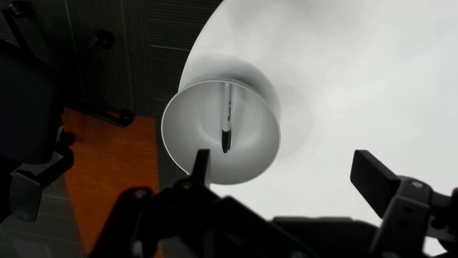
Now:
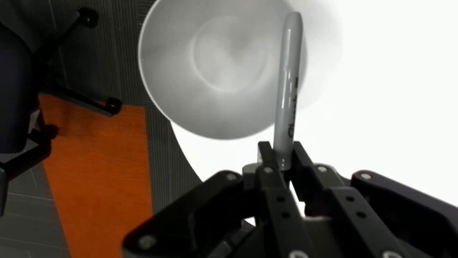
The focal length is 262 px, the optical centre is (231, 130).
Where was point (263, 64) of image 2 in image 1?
[252, 125]
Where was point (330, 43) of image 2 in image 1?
[302, 111]
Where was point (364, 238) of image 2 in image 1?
on the gripper
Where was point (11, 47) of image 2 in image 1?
[43, 77]
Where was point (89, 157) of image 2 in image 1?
[103, 162]
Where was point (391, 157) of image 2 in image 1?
[353, 191]
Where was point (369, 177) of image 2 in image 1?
on the gripper
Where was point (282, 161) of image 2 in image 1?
on the gripper
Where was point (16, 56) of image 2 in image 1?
[48, 85]
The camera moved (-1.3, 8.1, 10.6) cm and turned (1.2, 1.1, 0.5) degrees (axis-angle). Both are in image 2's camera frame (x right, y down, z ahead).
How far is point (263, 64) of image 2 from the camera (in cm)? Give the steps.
Match in image 1: (252, 125)
Lens distortion: small
With the camera's turn undone = (252, 125) rotated by (-1.2, -1.1, -0.5) degrees = (247, 130)
Disparity in y = 130 - 64 = 66 px
Pixels from centre = 130 - 130 = 0 px
Depth = (focal length * move down - pixels from centre * move ahead) / disparity = (262 * 8.1 - 0 * 10.6) / 66 = (2122.2 - 0) / 66 = 2122.2 / 66 = 32.2 cm
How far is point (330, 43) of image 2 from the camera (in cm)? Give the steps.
Match in image 1: (302, 111)
Lens distortion: small
With the camera's turn undone = (302, 111) rotated by (-1.2, -1.1, -0.5) degrees = (296, 116)
Disparity in y = 116 - 43 = 73 px
Pixels from centre = 116 - 130 = -14 px
Depth = (focal length * move down - pixels from centre * move ahead) / disparity = (262 * 8.1 - (-14) * 10.6) / 73 = (2122.2 - (-148.4)) / 73 = 2270.6 / 73 = 31.1 cm
